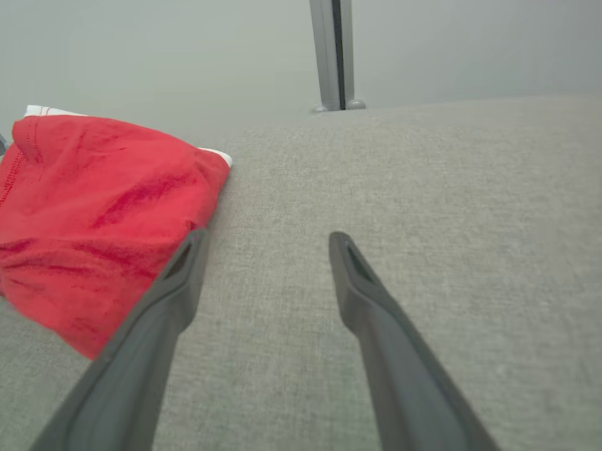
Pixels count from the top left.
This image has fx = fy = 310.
Measured from the camera, point 263,334 is 14.6 cm away.
From where the picture was taken, point 550,368 is about 12.2 cm away.
The segment joining point 263,334 and point 524,361 has a length of 10.7 cm.
The z-distance from the camera to point 154,157 is 19.2 cm.
Relative to the camera, point 493,210 is deeper than point 524,361 by 5.7 cm.
The z-distance from the camera to point 62,291 is 12.3 cm.
